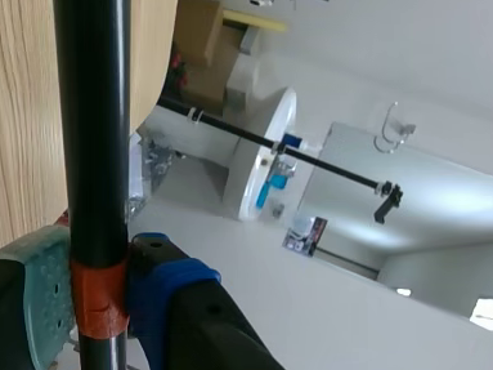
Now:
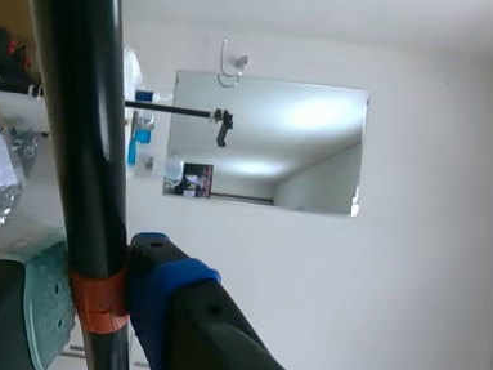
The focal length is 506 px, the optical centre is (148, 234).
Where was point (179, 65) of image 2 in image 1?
[336, 117]
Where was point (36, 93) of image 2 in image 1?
[196, 117]
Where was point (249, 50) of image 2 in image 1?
[416, 119]
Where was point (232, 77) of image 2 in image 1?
[391, 144]
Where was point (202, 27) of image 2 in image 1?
[372, 84]
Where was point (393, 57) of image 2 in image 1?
out of view
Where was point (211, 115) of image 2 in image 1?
[379, 186]
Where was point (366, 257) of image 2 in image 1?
out of view
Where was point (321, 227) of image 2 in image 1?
[449, 329]
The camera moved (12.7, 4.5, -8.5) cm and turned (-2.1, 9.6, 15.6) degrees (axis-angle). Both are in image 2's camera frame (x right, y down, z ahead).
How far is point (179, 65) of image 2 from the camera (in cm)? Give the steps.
Match in image 1: (336, 117)
Lens distortion: small
Corrected for the turn = (336, 117) rotated by (2.1, -9.6, -15.6) degrees = (208, 69)
Shift in x = 208 - 179 = 29 px
Pixels from centre = 208 - 148 = 60 px
Depth = (focal length * move right - pixels from centre * move ahead) / shift = (506 * 12.7 - 60 * (-8.5)) / 29 = (6426.2 - (-510)) / 29 = 6936.2 / 29 = 239.2 cm
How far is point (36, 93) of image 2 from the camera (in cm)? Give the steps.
Match in image 1: (196, 117)
Lens distortion: small
Corrected for the turn = (196, 117) rotated by (2.1, -9.6, -15.6) degrees = (76, 100)
Shift in x = 76 - 36 = 40 px
Pixels from centre = 76 - 148 = -72 px
Depth = (focal length * move right - pixels from centre * move ahead) / shift = (506 * 12.7 - (-72) * (-8.5)) / 40 = (6426.2 - 612) / 40 = 5814.2 / 40 = 145.4 cm
